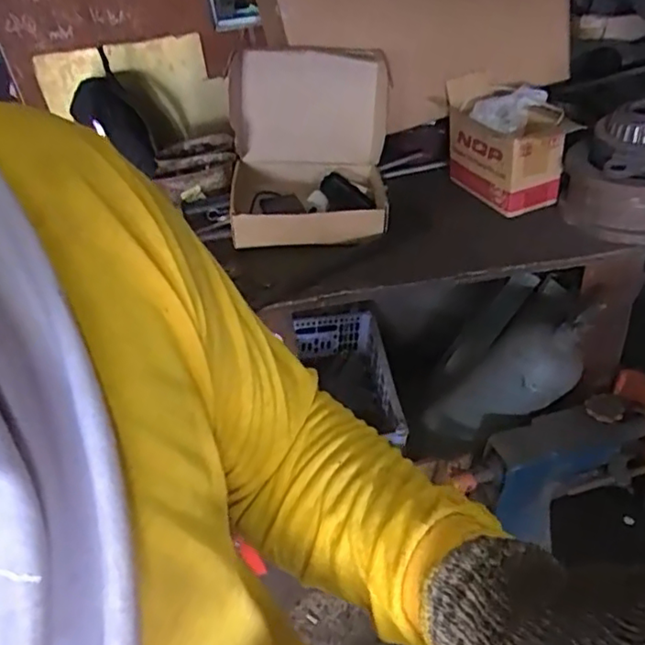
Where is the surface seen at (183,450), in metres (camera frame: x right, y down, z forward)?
(-0.053, 0.049, 0.235)

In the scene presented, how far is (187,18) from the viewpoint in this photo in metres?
1.615

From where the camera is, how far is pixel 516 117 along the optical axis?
1132mm

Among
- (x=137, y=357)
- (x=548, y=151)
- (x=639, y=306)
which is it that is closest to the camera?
(x=137, y=357)

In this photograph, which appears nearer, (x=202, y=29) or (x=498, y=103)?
(x=498, y=103)

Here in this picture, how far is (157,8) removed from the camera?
158.7 centimetres

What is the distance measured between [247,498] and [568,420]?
38.59 inches

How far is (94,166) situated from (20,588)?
0.491 ft

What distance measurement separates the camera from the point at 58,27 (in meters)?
1.589

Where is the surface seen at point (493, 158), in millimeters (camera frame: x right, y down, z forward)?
(301, -288, 1078)

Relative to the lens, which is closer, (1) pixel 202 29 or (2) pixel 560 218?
(2) pixel 560 218

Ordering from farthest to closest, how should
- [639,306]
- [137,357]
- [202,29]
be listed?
[202,29] > [639,306] > [137,357]

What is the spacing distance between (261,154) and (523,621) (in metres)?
1.030

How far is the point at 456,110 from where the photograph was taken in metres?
1.133

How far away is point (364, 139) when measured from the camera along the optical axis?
1.117 m

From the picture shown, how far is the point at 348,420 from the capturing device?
1.222 feet

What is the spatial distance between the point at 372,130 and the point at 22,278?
100.5cm

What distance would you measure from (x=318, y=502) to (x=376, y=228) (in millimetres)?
741

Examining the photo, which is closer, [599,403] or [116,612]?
[116,612]

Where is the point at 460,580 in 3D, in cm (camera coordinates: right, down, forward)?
(5.7, 10.7, 25.3)

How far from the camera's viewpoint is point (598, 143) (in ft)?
3.281

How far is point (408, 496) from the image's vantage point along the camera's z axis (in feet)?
0.992

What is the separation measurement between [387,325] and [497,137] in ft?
2.426
